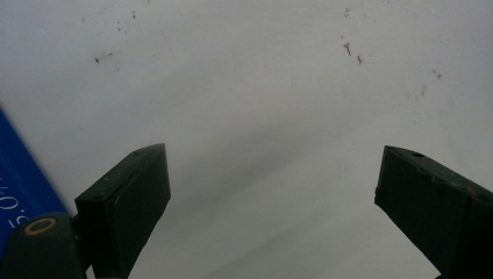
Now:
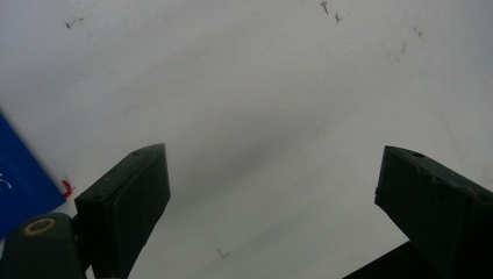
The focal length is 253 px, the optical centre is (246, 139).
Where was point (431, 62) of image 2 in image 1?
[451, 103]
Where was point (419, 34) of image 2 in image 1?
[438, 76]
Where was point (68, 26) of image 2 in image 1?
[96, 60]
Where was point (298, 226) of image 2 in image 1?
[316, 264]
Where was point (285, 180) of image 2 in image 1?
[305, 217]
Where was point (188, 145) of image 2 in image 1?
[209, 180]
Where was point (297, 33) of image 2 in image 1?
[320, 72]
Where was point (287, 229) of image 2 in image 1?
[306, 268]
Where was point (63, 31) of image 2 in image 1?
[91, 66]
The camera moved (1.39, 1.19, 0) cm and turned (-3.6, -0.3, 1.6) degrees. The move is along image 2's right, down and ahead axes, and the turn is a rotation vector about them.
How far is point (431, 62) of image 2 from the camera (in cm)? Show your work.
In image 1: (451, 103)
Lens distortion: small
Without the rotation = (451, 103) rotated by (3.6, 0.3, -1.6) degrees = (454, 81)
Parallax in x = 454 - 431 = 23 px
Pixels from centre = 454 - 246 = 208 px
Depth = (focal length * move right - pixels from centre * move ahead) / parallax = (253 * 1.39 - 208 * 0) / 23 = (351.67 - 0) / 23 = 351.67 / 23 = 15.3 cm
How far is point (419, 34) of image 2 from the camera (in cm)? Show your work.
In image 1: (438, 76)
Lens distortion: small
Without the rotation = (438, 76) rotated by (3.6, 0.3, -1.6) degrees = (442, 53)
Parallax in x = 442 - 419 = 23 px
Pixels from centre = 442 - 246 = 196 px
Depth = (focal length * move right - pixels from centre * move ahead) / parallax = (253 * 1.39 - 196 * 0) / 23 = (351.67 - 0) / 23 = 351.67 / 23 = 15.3 cm
